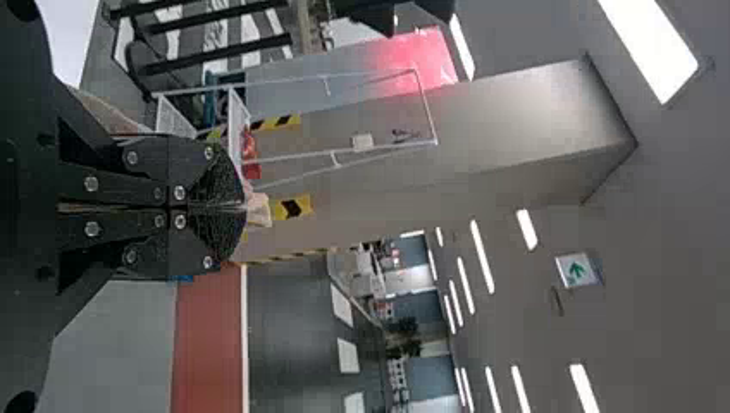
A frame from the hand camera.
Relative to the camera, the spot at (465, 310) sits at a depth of 894 cm.
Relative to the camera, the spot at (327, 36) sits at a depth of 1012 cm.
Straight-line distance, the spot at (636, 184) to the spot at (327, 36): 950 cm.
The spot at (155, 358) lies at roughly 179 cm from the camera.
